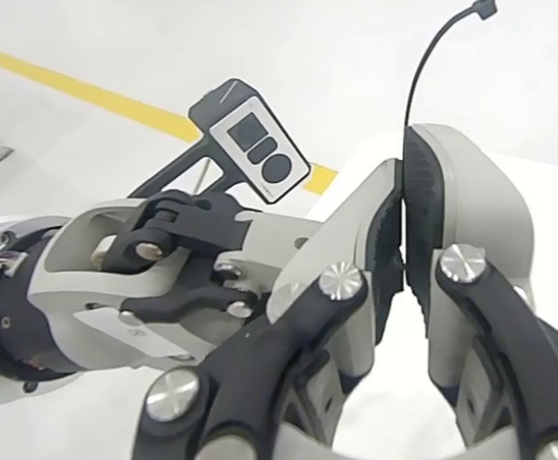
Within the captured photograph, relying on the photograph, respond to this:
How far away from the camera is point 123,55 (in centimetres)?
272.8

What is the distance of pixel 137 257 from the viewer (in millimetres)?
169

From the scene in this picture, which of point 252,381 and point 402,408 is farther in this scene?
point 402,408

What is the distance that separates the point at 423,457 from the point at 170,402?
321 millimetres

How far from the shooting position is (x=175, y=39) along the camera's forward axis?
2599 millimetres

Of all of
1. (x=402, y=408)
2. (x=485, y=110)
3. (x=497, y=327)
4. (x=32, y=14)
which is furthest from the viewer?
(x=32, y=14)

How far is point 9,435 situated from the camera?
153.3cm

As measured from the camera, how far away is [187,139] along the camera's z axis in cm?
197.9

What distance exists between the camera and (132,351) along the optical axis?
0.607 feet

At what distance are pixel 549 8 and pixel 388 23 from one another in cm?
68.8

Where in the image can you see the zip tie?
[422, 68]

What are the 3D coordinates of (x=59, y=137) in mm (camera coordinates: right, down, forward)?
(-971, -461, 2419)

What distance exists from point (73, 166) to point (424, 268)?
2299 mm

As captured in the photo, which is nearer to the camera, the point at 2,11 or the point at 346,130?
the point at 346,130

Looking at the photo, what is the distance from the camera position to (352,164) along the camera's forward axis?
542mm

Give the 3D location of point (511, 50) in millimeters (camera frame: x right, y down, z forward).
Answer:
(838, -649, 1422)

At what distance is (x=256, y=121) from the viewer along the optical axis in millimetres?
239

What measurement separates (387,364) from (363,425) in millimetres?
48
